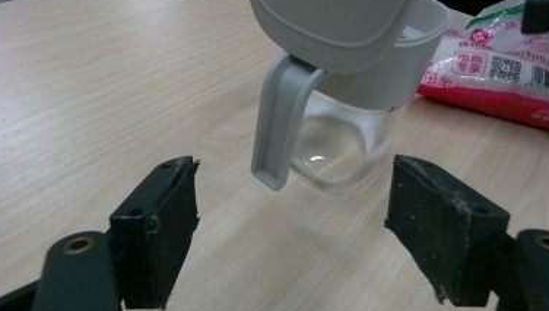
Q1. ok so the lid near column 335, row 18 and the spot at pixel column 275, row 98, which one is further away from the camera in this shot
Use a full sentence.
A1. From the camera's viewpoint, the farther of the lid near column 335, row 18 and the spot at pixel column 275, row 98 is the spot at pixel column 275, row 98.

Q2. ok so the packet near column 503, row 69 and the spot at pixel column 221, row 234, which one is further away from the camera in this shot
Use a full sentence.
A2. From the camera's viewpoint, the farther of the packet near column 503, row 69 and the spot at pixel column 221, row 234 is the packet near column 503, row 69.

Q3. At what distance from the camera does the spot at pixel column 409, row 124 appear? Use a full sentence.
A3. Measured from the camera, the spot at pixel column 409, row 124 is 26.5 cm away.

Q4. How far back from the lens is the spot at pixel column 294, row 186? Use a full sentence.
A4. The estimated depth of the spot at pixel column 294, row 186 from the camera is 20.7 cm.

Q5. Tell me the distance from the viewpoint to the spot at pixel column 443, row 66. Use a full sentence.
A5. The range from the camera to the spot at pixel column 443, row 66 is 26.5 cm.

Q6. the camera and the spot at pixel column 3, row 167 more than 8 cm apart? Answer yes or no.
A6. Yes

